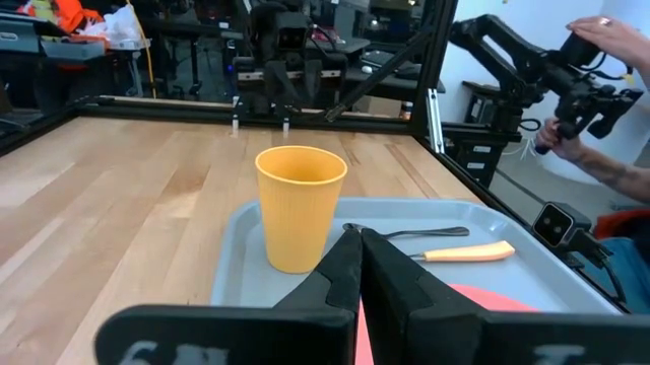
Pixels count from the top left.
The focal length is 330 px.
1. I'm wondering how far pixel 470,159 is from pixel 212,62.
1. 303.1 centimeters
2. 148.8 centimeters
1
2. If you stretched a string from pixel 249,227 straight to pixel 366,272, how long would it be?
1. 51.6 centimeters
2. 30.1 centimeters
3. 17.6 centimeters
2
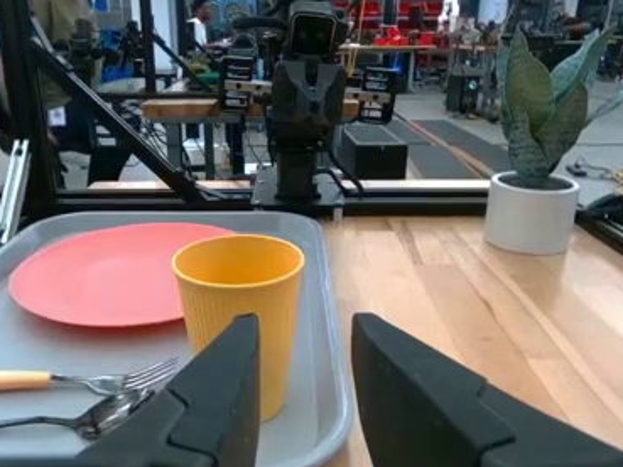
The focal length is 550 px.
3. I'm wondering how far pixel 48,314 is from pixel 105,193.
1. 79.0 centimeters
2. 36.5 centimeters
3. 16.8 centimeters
2
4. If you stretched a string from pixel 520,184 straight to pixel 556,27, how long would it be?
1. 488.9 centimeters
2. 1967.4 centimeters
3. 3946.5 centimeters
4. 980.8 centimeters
1
